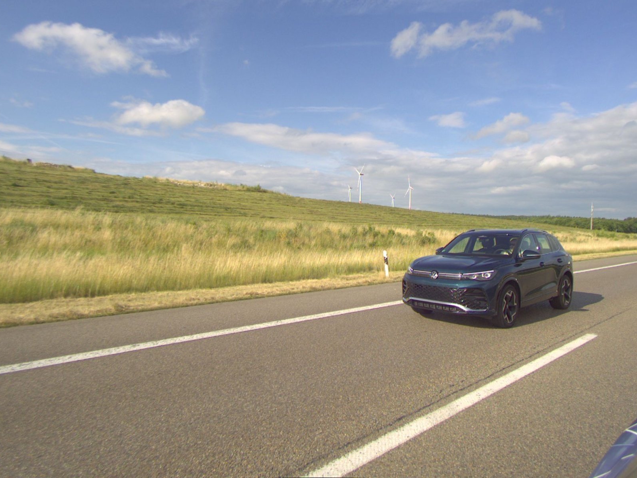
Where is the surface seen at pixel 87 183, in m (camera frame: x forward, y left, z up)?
(50.06, 29.12, 6.71)

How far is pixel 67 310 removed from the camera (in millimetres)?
7535

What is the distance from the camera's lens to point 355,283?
12.5m

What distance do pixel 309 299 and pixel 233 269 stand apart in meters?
5.32

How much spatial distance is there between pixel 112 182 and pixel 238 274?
166 ft

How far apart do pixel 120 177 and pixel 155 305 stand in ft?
210

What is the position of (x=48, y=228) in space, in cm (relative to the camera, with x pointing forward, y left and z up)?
(2330, 1584, 57)

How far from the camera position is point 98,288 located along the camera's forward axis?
10720mm

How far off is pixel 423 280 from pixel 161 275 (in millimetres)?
8752

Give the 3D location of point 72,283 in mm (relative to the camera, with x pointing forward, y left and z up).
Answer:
(10458, 6482, -1111)

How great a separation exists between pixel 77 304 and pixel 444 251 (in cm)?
831

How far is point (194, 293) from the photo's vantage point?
35.3 ft

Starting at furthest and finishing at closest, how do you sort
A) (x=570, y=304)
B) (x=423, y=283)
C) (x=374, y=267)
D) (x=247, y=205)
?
1. (x=247, y=205)
2. (x=374, y=267)
3. (x=570, y=304)
4. (x=423, y=283)

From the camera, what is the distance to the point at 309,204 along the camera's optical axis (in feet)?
232

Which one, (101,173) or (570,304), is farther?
(101,173)

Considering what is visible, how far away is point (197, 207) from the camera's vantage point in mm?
44635

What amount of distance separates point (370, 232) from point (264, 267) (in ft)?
89.9

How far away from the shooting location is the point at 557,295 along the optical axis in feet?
25.4

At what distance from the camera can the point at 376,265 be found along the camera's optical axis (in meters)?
17.8

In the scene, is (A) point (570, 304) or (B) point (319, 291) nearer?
(A) point (570, 304)

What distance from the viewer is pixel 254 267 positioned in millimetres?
14210

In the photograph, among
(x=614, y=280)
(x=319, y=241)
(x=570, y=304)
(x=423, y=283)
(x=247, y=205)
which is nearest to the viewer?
(x=423, y=283)
